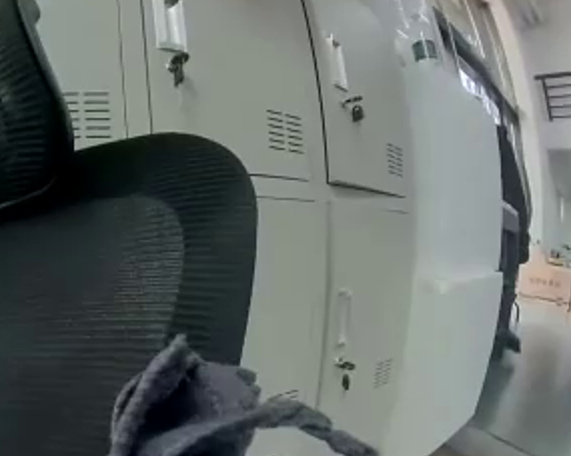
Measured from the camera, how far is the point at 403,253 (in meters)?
0.719

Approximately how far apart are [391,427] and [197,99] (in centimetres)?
85.8

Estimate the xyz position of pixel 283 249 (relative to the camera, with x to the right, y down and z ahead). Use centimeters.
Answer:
(-0.2, 3.1, 48.5)

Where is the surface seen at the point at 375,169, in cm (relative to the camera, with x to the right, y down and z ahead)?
(17.6, -11.6, 65.3)

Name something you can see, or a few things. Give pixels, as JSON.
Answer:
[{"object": "grey cloth", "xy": [179, 443]}]

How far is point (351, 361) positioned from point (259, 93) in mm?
498

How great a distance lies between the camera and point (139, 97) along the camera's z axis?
360 mm

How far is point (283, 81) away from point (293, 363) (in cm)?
45.5

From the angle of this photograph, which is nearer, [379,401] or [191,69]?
[191,69]

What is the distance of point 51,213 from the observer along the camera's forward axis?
0.150m

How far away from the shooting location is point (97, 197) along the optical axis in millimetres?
160

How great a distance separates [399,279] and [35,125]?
707mm

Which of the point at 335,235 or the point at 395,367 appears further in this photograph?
the point at 395,367

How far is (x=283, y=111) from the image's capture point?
0.511 m

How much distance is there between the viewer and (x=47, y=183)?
14.4cm

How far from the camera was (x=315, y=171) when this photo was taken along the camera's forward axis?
21.38 inches

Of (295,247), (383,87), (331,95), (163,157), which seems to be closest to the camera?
(163,157)

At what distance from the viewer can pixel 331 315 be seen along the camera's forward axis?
1.813 feet
